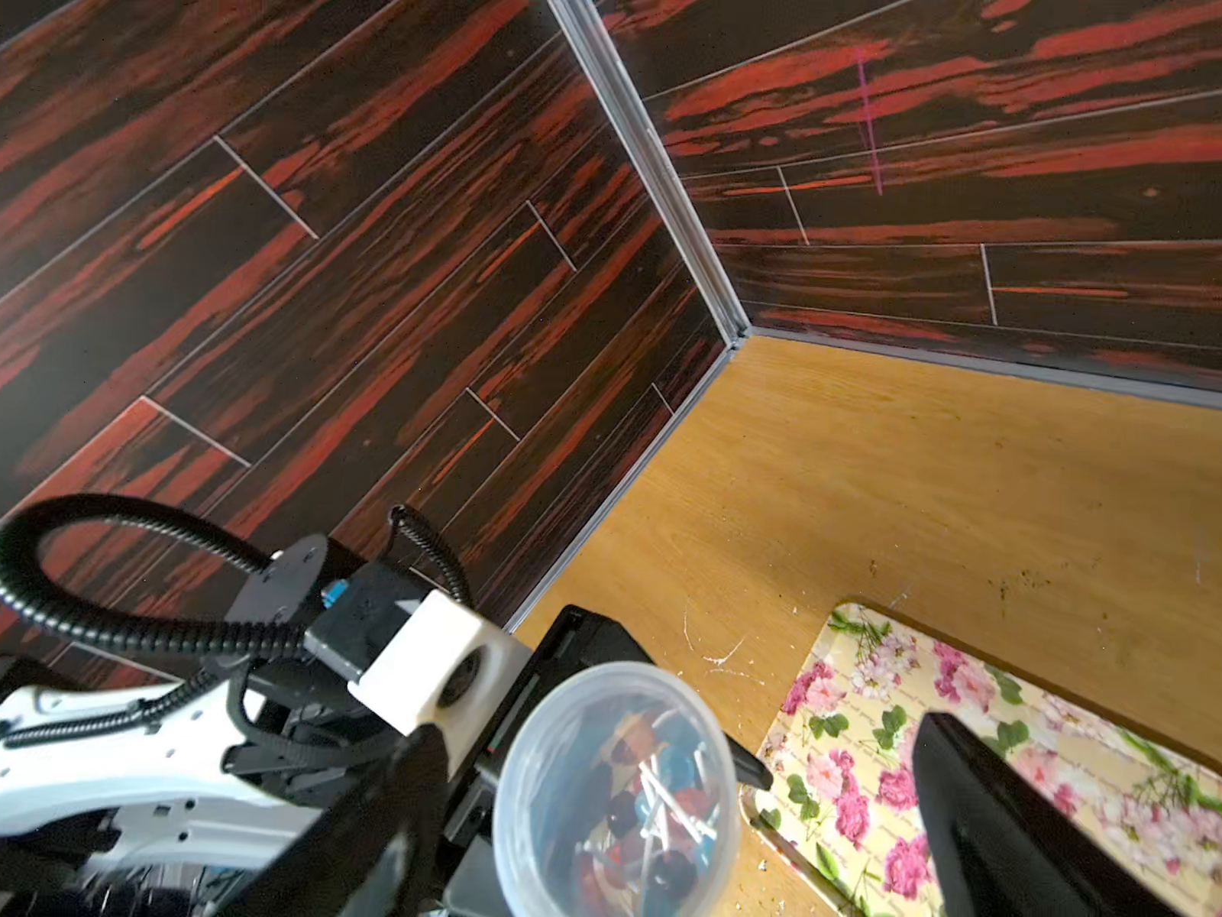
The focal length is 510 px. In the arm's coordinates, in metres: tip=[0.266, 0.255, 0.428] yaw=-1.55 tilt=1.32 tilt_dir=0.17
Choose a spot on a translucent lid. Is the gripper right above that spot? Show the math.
Translucent lid: pixel (635, 832)
Spot straight below the gripper: (734, 789)
Gap right in the image ≈ -0.025 m
Gap up in the image ≈ -0.005 m
Image right, in the arm's axes = (cos(yaw), sin(yaw)) = (cos(-1.55), sin(-1.55)) = (0.021, -1.000)
Image up, in the arm's axes = (-sin(yaw), cos(yaw)) = (1.000, 0.021)
Move = gap right × image right + gap up × image up = -0.025 × (0.021, -1.000) + (-0.005) × (1.000, 0.021) = (-0.006, 0.025) m
Target = tip + move = (0.266, 0.255) + (-0.006, 0.025) = (0.260, 0.280) m
Distance to move = √((-0.006)² + 0.025²) = 0.026 m
Lined up (within 0.02 m)? 0.026 ≥ 0.02, so no
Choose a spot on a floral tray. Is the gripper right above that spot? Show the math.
Floral tray: pixel (1154, 807)
Spot straight below the gripper: (734, 789)
Gap right in the image ≈ 0.138 m
Gap up in the image ≈ 0.066 m (measured parallel to the ground, though from here the point appears below the landing spot)
Image right, in the arm's axes = (cos(yaw), sin(yaw)) = (cos(-1.55), sin(-1.55)) = (0.021, -1.000)
Image up, in the arm's axes = (-sin(yaw), cos(yaw)) = (1.000, 0.021)
Move = gap right × image right + gap up × image up = 0.138 × (0.021, -1.000) + 0.066 × (1.000, 0.021) = (0.069, -0.137) m
Target = tip + move = (0.266, 0.255) + (0.069, -0.137) = (0.335, 0.118) m
Distance to move = √(0.069² + (-0.137)²) = 0.153 m
Lined up (within 0.02 m)? 0.153 ≥ 0.02, so no
